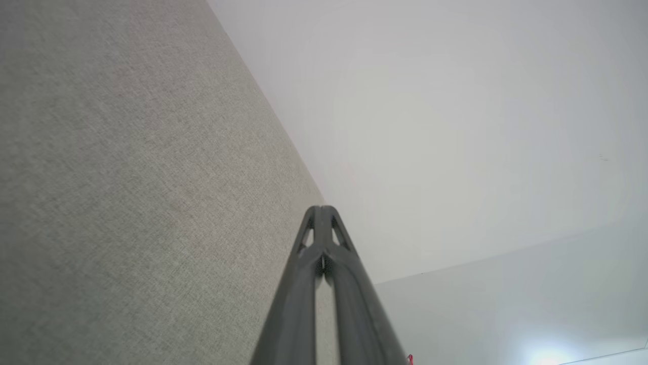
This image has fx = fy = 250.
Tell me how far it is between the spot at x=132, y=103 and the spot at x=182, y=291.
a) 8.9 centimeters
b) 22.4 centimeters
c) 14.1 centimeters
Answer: c)
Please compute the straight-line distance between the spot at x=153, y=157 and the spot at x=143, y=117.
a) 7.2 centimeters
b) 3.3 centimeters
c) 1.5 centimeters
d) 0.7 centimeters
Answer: b)
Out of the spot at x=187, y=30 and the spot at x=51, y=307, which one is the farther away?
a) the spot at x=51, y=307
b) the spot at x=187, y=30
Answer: b)
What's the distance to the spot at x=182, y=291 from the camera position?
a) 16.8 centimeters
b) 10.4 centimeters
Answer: a)
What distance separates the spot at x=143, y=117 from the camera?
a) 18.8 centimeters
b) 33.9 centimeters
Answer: a)
